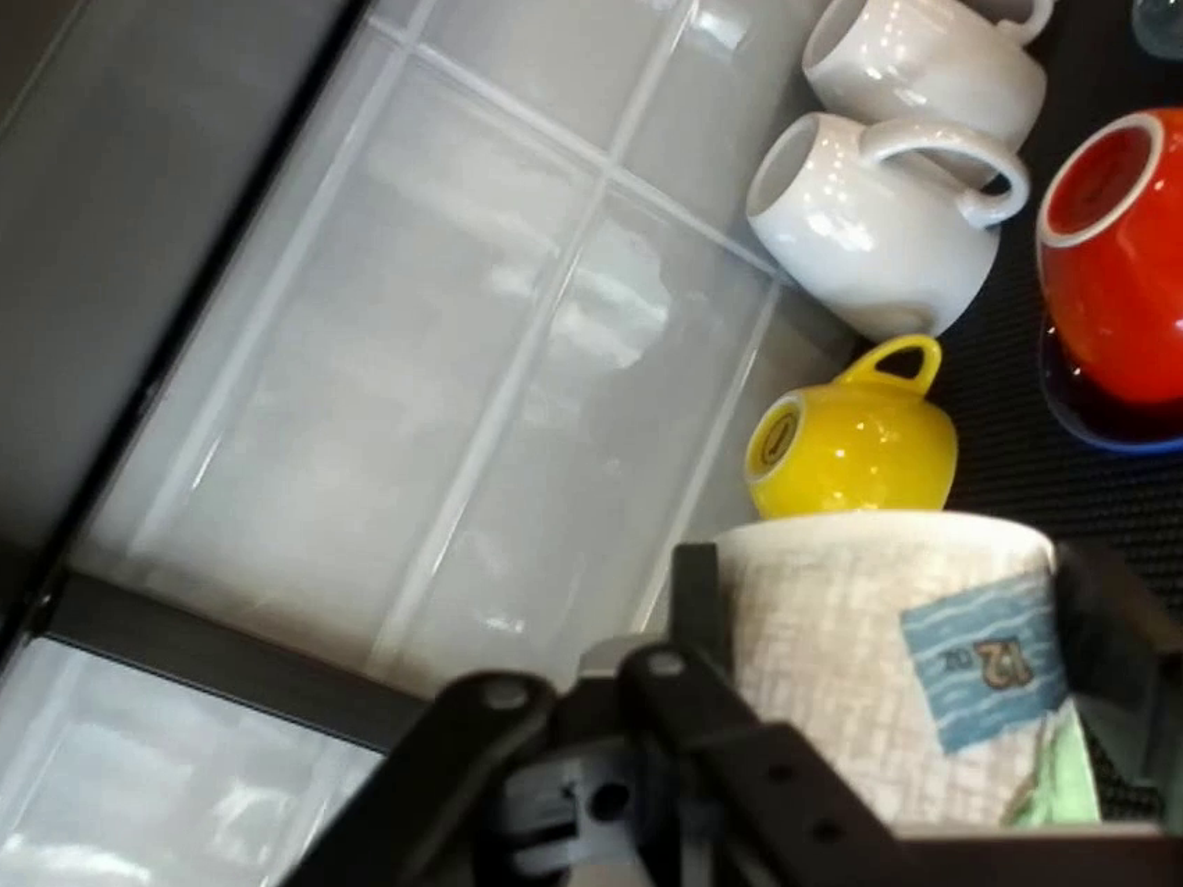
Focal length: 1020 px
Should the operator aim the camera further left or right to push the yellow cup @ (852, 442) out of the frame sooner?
left
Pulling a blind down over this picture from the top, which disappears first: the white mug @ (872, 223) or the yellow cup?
the white mug
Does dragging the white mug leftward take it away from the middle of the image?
no
